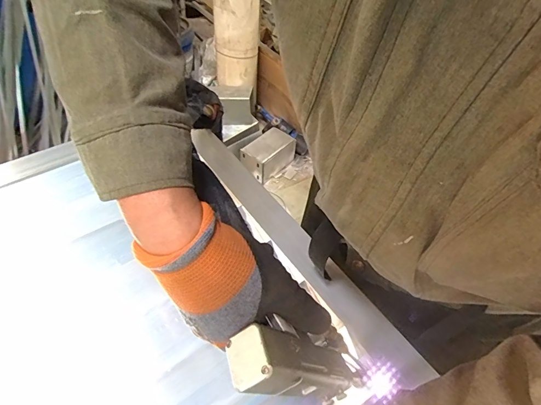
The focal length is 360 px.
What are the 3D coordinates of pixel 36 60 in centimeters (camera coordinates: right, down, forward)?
(-99.1, -60.2, 151.9)

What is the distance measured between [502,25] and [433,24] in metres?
0.030

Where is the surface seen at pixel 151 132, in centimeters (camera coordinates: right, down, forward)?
(-8.2, -4.8, 24.8)

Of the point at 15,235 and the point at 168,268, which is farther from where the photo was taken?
the point at 15,235

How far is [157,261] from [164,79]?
0.133 m

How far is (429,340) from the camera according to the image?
47.2 centimetres

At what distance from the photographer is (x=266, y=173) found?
168.3 centimetres

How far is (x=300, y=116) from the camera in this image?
11.10 inches

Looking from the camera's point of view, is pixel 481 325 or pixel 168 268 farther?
pixel 481 325

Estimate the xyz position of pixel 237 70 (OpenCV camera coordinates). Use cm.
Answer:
(-15.1, -61.3, 166.3)

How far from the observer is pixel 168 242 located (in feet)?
0.798

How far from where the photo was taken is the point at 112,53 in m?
0.243

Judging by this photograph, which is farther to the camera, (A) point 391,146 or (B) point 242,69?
(B) point 242,69

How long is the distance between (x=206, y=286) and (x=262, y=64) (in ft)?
5.610

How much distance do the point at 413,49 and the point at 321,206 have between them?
0.463 feet

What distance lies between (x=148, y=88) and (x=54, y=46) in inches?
2.78

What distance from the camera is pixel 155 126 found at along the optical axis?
0.820 feet

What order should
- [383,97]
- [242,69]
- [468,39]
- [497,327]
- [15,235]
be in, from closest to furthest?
1. [468,39]
2. [383,97]
3. [497,327]
4. [15,235]
5. [242,69]

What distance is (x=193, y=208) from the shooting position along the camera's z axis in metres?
0.252

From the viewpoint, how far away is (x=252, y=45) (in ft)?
5.335

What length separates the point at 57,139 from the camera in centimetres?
162.0

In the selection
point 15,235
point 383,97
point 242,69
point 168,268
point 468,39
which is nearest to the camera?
point 468,39

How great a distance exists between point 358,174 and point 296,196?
55.69 inches
